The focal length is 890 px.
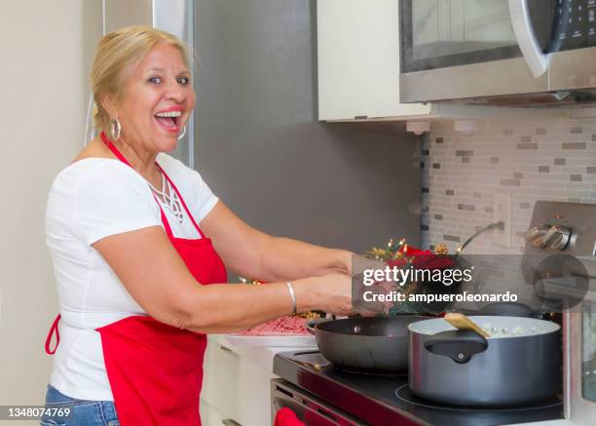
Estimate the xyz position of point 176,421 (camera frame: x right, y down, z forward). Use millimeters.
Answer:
(-256, 441, 1880)

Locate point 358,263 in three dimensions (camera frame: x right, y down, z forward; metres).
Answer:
(0.14, 0.12, 2.06)

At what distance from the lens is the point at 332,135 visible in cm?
267

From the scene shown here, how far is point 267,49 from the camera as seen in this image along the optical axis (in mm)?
2574

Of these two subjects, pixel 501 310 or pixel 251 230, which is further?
pixel 251 230

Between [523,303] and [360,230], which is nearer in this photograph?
[523,303]

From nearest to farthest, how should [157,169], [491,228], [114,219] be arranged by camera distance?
1. [114,219]
2. [157,169]
3. [491,228]

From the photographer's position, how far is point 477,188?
8.05ft

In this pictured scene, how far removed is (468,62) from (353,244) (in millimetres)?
956

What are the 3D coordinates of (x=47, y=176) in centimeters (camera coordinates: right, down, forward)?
(-85, -12, 301)

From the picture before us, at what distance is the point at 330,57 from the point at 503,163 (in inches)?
23.0

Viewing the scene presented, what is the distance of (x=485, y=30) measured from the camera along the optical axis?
71.4 inches

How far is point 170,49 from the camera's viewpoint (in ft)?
6.24

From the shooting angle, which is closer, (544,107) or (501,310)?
(501,310)

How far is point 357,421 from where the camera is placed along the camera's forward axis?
1.63 metres

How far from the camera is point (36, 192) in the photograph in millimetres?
2990

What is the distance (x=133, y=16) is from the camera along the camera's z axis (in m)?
2.59

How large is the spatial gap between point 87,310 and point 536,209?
1098 millimetres

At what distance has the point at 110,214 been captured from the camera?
1.68m

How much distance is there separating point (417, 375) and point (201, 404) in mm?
1195

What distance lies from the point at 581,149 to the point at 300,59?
35.9 inches

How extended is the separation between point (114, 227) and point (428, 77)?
0.79m

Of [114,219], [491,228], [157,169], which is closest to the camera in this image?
[114,219]
